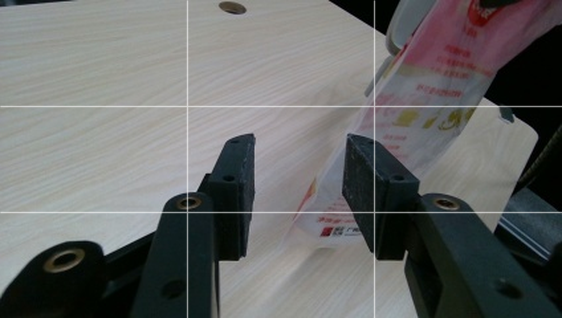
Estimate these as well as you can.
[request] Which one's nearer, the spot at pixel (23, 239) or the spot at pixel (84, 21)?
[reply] Looking at the spot at pixel (23, 239) and the spot at pixel (84, 21), what sits nearer the lens is the spot at pixel (23, 239).
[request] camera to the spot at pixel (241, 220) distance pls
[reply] The z-distance from the camera to the spot at pixel (241, 220) is 84 millimetres.
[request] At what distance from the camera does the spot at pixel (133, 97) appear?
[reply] The distance from the camera to the spot at pixel (133, 97) is 318 millimetres.
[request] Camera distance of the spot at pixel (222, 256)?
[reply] The camera is separated from the spot at pixel (222, 256) by 86 millimetres.
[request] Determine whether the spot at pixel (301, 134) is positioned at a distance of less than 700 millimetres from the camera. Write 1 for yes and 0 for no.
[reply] 1
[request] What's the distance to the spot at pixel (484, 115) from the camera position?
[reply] The estimated depth of the spot at pixel (484, 115) from the camera is 476 millimetres.
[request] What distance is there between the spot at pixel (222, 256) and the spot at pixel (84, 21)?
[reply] The spot at pixel (222, 256) and the spot at pixel (84, 21) are 445 millimetres apart.
